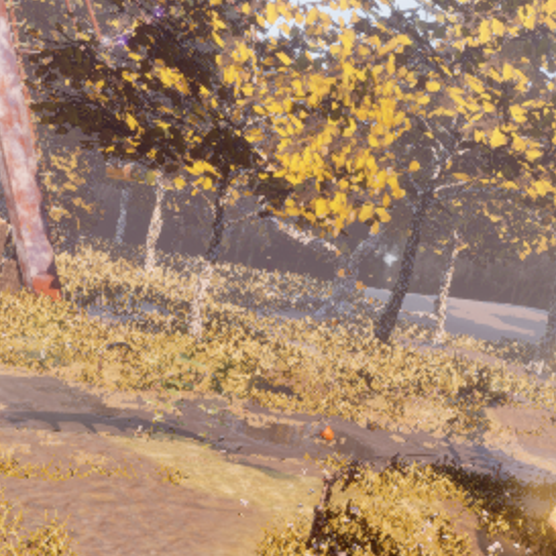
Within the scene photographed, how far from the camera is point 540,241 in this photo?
60.6 meters

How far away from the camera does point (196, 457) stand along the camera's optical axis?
16.3m

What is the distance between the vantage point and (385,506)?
14.2 meters

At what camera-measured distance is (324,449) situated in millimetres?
21374

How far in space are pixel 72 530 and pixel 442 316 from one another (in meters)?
59.3

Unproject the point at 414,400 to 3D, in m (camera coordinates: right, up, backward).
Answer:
(6.76, -6.02, -30.73)

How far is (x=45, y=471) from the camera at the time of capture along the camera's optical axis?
13.1 metres

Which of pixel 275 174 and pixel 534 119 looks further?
pixel 534 119

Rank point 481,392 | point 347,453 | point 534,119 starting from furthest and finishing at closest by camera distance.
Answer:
point 534,119, point 481,392, point 347,453

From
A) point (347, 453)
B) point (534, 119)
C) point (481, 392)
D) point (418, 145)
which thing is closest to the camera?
point (347, 453)

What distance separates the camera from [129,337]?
30003 millimetres

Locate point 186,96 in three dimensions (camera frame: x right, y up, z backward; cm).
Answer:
(-303, 644, -2641)

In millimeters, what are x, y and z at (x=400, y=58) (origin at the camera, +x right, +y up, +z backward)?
(6720, 11266, -35527)

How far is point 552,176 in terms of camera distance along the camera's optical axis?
37347 millimetres

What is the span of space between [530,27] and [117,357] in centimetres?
3275

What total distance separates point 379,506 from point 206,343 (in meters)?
18.3

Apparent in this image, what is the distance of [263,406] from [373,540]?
44.2ft

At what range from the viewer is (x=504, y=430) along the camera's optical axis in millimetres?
29630

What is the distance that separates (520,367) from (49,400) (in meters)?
50.7

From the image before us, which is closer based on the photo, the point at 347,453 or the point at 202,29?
the point at 347,453

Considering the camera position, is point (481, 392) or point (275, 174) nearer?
point (275, 174)

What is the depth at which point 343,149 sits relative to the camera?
29.7 meters

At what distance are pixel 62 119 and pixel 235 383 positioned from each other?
1161 centimetres
